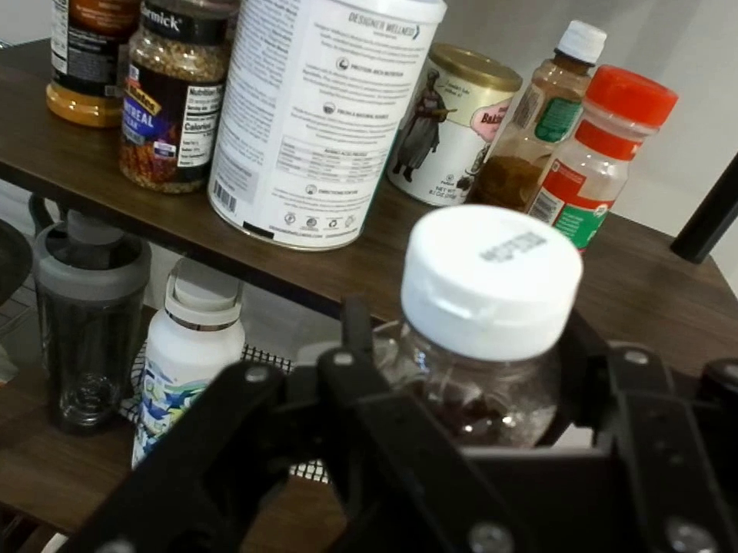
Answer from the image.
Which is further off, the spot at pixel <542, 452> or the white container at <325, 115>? white container at <325, 115>
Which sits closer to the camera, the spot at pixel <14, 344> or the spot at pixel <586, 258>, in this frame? spot at pixel <586, 258>
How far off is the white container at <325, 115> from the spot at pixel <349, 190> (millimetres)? 47
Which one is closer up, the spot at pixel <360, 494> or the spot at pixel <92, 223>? spot at pixel <360, 494>
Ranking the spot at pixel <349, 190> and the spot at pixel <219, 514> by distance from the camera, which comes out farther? spot at pixel <349, 190>
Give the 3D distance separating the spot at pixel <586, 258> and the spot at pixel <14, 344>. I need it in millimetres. 1007
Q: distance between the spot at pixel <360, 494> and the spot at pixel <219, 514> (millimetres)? 29
